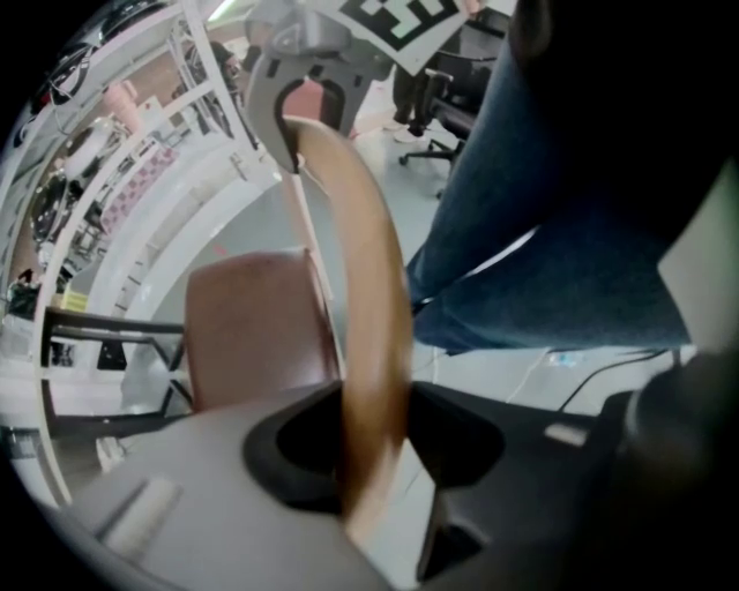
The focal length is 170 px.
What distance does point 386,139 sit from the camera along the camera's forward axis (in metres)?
1.12

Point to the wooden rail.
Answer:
(375, 336)

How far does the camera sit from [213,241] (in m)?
0.81

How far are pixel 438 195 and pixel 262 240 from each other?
42.19 inches

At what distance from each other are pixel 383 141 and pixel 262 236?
1.18 m

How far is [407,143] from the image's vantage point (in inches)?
44.02

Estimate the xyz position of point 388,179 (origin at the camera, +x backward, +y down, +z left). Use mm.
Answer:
(-982, -741, -115)

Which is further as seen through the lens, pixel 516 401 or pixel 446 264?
pixel 516 401

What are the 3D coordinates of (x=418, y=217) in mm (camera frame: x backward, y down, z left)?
(-911, -441, -271)

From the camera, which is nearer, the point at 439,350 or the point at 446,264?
the point at 446,264

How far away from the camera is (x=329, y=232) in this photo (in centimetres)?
85.7

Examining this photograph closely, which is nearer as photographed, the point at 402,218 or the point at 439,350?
the point at 439,350

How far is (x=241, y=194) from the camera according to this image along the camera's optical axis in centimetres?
108.6

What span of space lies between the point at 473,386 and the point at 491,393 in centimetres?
11.3

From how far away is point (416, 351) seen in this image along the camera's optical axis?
0.72 m

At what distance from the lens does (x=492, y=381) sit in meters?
0.69

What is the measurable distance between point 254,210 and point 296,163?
105.6 cm

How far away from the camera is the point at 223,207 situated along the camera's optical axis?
1050 mm
